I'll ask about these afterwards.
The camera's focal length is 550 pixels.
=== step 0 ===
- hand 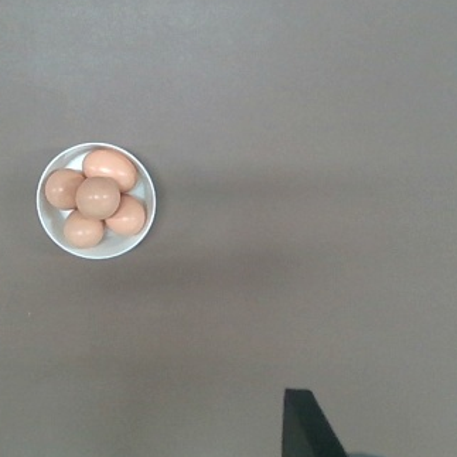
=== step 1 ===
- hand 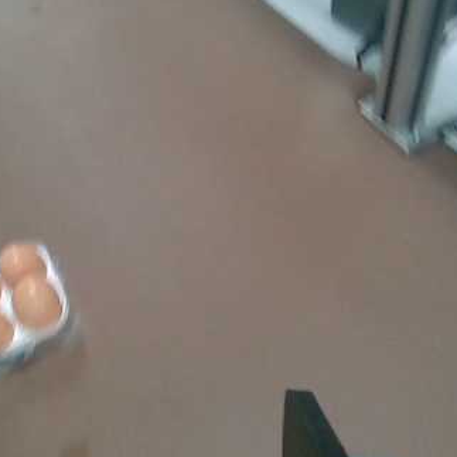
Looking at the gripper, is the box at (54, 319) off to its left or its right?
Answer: left
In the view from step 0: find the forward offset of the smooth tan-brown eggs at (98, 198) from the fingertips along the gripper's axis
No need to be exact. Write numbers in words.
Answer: thirty-seven centimetres
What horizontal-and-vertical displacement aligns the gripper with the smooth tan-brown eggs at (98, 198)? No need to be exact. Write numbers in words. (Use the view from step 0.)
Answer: left five centimetres, up two centimetres
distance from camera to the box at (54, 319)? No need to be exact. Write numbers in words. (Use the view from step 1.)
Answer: forty-seven centimetres
